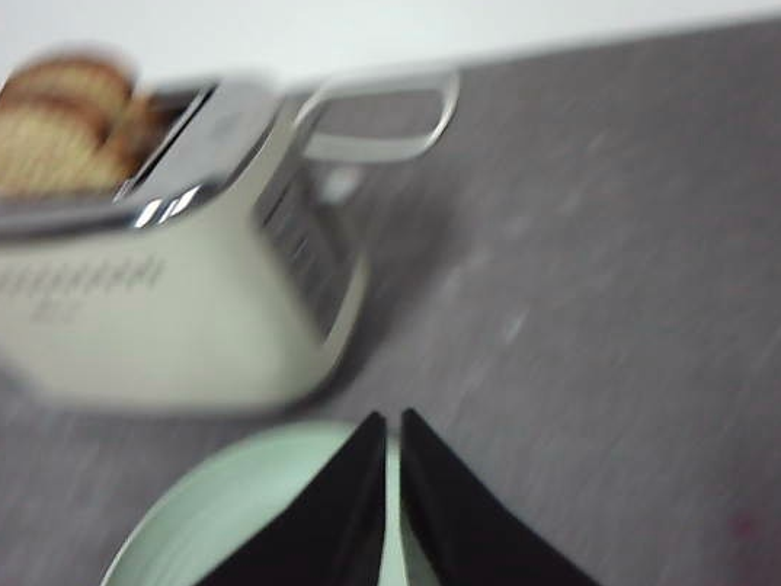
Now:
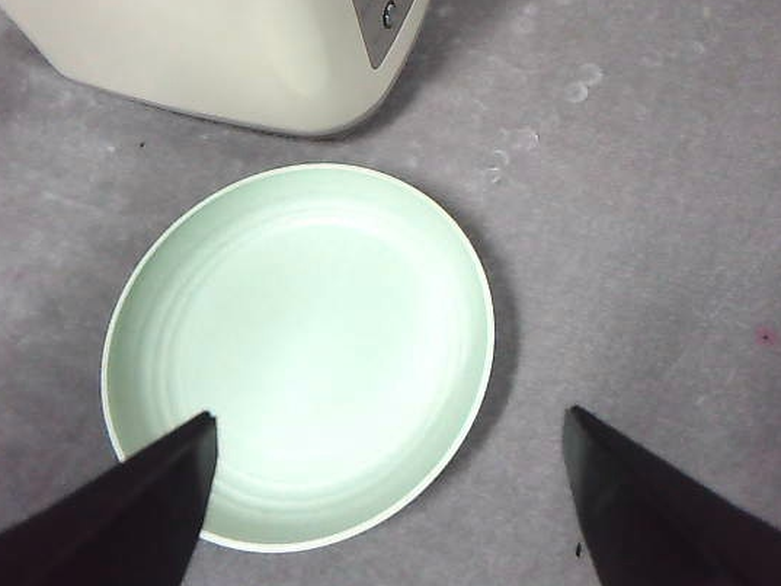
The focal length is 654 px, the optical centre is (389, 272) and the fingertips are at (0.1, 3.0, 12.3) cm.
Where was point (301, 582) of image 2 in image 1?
out of view
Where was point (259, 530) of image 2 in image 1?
out of view
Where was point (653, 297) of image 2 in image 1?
[624, 508]
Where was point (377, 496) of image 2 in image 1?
out of view
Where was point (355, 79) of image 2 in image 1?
[306, 354]
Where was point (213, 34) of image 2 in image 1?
[174, 338]
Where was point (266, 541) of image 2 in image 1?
out of view
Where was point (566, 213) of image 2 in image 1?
[524, 437]
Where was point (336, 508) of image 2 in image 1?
out of view
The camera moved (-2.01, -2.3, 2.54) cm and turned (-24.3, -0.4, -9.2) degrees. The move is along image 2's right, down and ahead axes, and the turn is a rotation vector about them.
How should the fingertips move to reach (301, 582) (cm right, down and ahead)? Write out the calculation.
In image 1: out of view, so can't triangulate
Depth ≈ 30.1 cm
Right of the camera = (x - centre x) * depth / focal length = (301 - 389) * 30.1 / 654 = -4.1 cm
Down from the camera = (y - centre y) * depth / focal length = (582 - 272) * 30.1 / 654 = 14.3 cm
Offset = (right, down, depth) - fingertips = (-4.1, 14.3, 30.1) - (0.1, 3.0, 12.3) = (-4.2, 11.3, 17.8) cm
Would closing now pinch that exact spot? no
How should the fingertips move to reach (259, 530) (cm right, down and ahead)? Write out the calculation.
In image 1: out of view, so can't triangulate
Depth ≈ 29.6 cm
Right of the camera = (x - centre x) * depth / focal length = (259 - 389) * 29.6 / 654 = -5.9 cm
Down from the camera = (y - centre y) * depth / focal length = (530 - 272) * 29.6 / 654 = 11.7 cm
Offset = (right, down, depth) - fingertips = (-5.9, 11.7, 29.6) - (0.1, 3.0, 12.3) = (-6.0, 8.7, 17.3) cm
Would closing now pinch that exact spot? no
